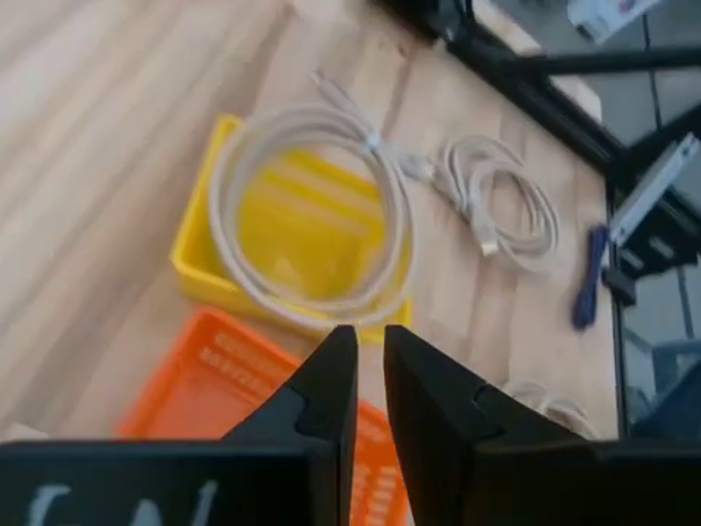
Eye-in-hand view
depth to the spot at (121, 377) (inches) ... 10.2
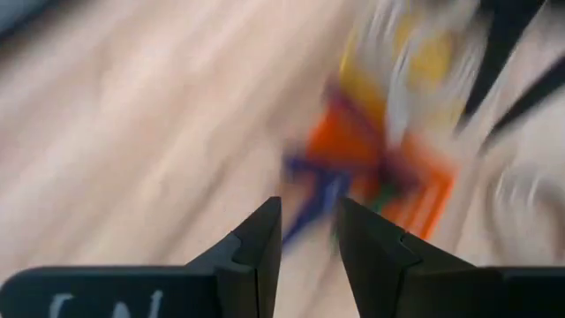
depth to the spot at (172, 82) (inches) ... 12.9
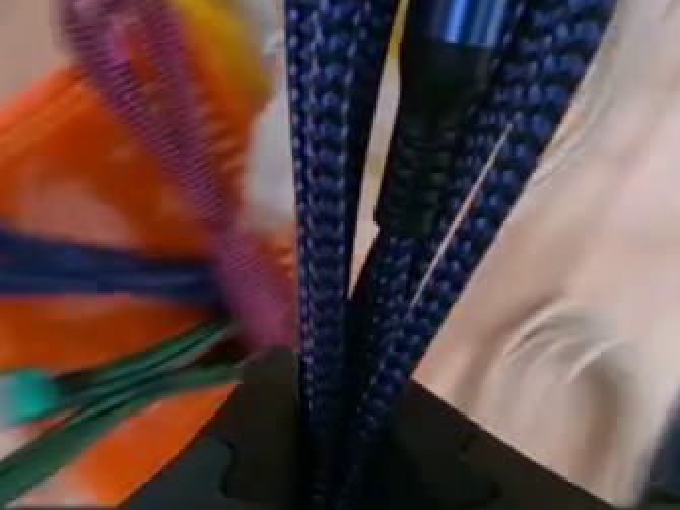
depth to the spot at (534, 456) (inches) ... 15.3
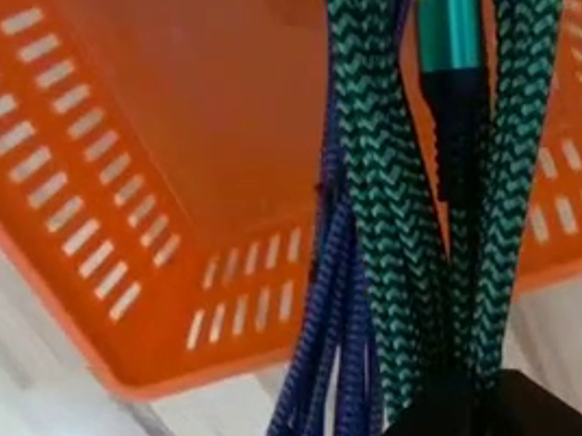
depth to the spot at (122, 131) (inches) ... 8.5
